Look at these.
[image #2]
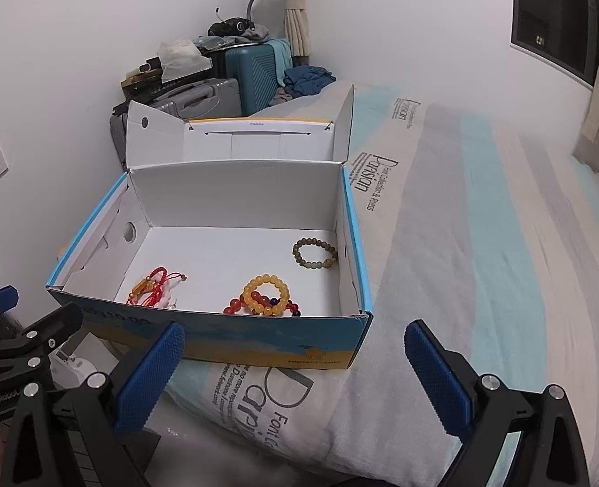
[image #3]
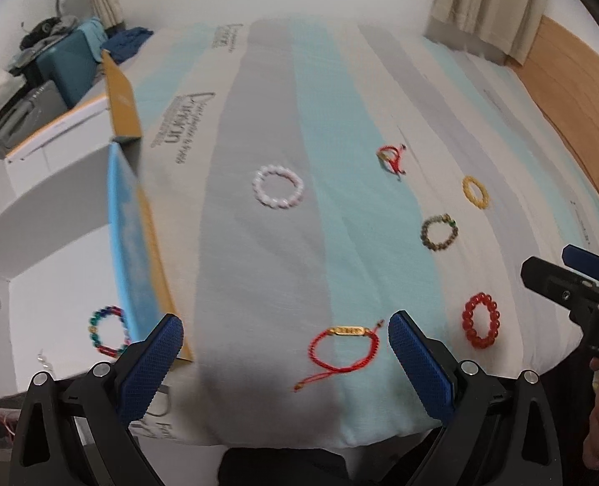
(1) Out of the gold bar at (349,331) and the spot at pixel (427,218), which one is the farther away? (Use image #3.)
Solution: the spot at pixel (427,218)
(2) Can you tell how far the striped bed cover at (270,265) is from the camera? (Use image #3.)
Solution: approx. 284mm
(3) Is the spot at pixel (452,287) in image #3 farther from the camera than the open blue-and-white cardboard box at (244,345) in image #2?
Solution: yep
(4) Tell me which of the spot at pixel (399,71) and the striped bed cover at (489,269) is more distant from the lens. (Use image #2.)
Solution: the spot at pixel (399,71)
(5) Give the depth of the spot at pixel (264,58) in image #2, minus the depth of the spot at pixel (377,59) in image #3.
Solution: 285mm
